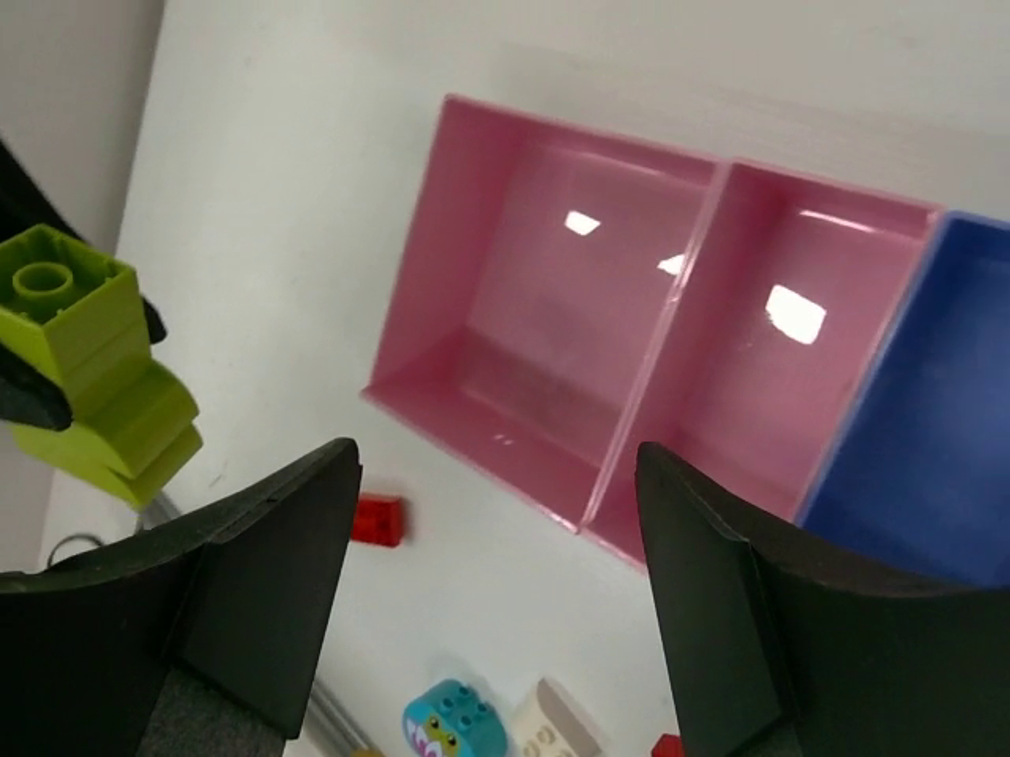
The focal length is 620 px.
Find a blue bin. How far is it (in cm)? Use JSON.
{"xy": [909, 492], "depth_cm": 26.1}
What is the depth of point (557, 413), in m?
0.357
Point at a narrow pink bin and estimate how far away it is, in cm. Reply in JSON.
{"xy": [553, 229], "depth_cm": 35.3}
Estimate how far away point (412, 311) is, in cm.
34.5
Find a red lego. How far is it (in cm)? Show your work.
Pixel: (381, 513)
Endpoints: (375, 545), (384, 495)
Size in pixels = √((384 − 375)² + (545 − 495)²) = 51 px
Physical size ≈ 3.5 cm
Depth = focal length × physical size / size in pixels = 620 × 3.5 / 51 = 42.5 cm
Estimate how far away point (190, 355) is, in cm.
58.1
